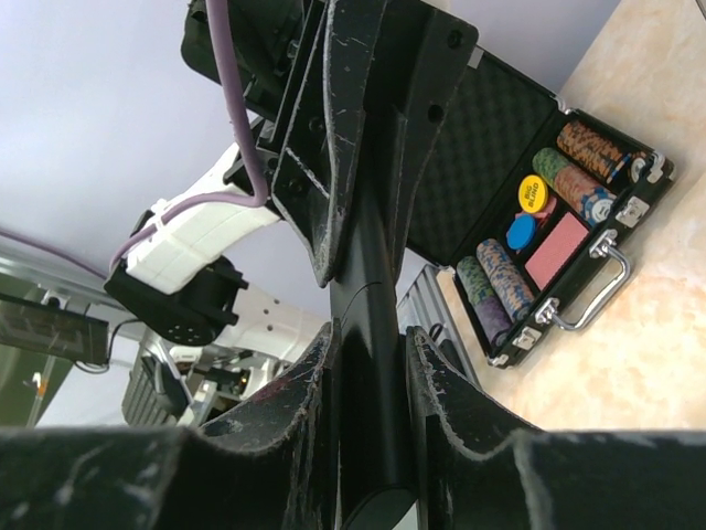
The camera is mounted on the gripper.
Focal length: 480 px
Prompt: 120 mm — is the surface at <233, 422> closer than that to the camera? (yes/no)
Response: yes

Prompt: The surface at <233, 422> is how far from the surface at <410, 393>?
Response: 53 mm

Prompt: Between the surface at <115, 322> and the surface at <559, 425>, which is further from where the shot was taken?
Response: The surface at <115, 322> is further.

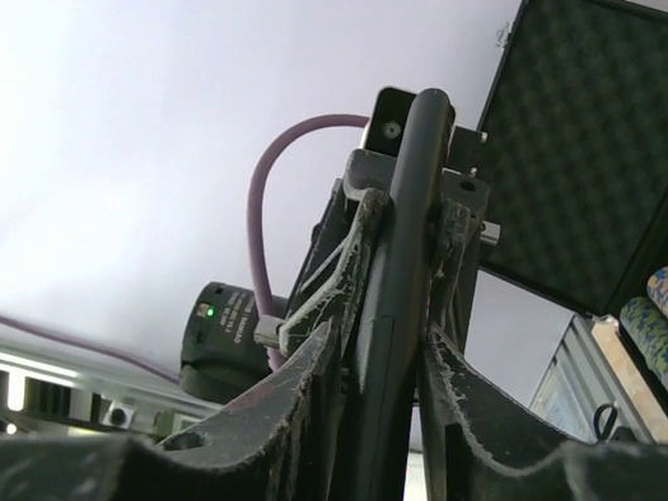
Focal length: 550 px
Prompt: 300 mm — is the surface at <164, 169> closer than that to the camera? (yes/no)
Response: no

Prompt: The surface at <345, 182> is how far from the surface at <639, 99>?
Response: 410 mm

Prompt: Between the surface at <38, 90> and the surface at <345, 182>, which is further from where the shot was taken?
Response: The surface at <38, 90> is further.

